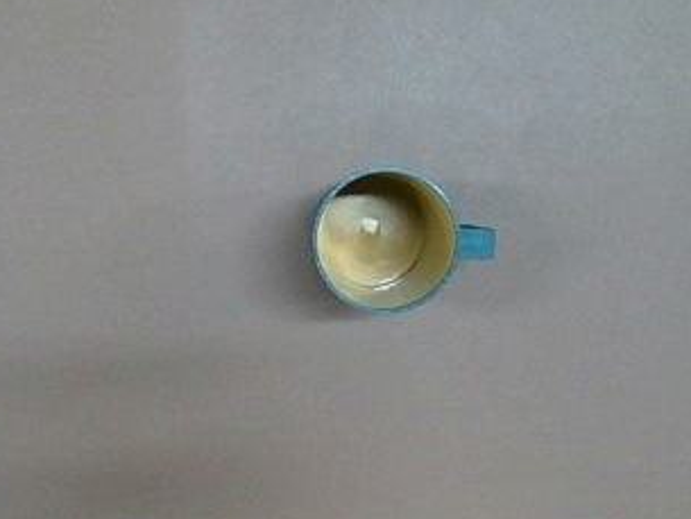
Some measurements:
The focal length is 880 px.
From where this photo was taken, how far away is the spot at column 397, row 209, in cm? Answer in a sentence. Relative to the camera, the spot at column 397, row 209 sits at a depth of 58.6 centimetres.
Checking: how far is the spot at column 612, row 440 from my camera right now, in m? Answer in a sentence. From where the picture was taken, the spot at column 612, row 440 is about 0.610 metres away.
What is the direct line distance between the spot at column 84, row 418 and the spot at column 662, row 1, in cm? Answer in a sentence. The distance separating the spot at column 84, row 418 and the spot at column 662, row 1 is roughly 46.7 centimetres.
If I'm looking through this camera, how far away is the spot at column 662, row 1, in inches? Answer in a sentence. In this image, the depth of the spot at column 662, row 1 is roughly 23.2 inches.
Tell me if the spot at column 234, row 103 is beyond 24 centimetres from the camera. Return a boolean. True
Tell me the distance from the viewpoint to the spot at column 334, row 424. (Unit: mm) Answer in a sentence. The depth of the spot at column 334, row 424 is 597 millimetres.
